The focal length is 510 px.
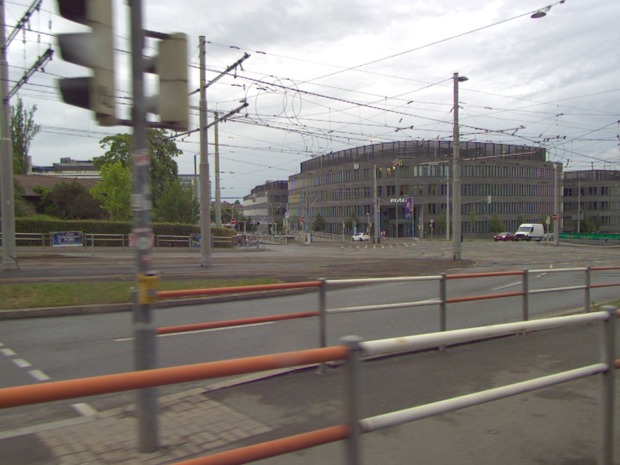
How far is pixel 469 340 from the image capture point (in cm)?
747

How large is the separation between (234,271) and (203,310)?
6993 millimetres

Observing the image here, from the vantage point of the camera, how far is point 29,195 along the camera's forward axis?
2161 inches

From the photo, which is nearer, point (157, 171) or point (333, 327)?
point (333, 327)

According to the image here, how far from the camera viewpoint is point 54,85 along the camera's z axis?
9.42 ft

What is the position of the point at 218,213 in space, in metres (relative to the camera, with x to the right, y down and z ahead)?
(-8.85, -1.76, 48.31)

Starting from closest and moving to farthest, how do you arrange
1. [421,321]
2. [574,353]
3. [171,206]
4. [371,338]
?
[574,353] → [371,338] → [421,321] → [171,206]

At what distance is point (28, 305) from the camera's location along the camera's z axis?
9628mm

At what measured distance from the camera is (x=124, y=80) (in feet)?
10.3

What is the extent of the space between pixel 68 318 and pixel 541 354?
8.25 m

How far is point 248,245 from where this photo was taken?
42035mm

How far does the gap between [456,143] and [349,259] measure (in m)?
10.7

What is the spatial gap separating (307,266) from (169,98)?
1755cm

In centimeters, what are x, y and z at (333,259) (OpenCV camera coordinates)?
(108, 130, 2616)

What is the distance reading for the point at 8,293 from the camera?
399 inches

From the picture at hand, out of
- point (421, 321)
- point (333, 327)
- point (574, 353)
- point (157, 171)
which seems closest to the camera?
point (574, 353)

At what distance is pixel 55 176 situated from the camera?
2089 inches

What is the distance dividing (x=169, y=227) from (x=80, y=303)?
29464 millimetres

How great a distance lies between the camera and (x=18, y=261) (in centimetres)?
1820

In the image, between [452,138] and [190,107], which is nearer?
[190,107]

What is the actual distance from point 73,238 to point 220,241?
15098 millimetres

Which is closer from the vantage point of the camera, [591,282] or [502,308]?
[591,282]

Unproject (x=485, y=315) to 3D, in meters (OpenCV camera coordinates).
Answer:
(3.42, 1.59, 10.68)
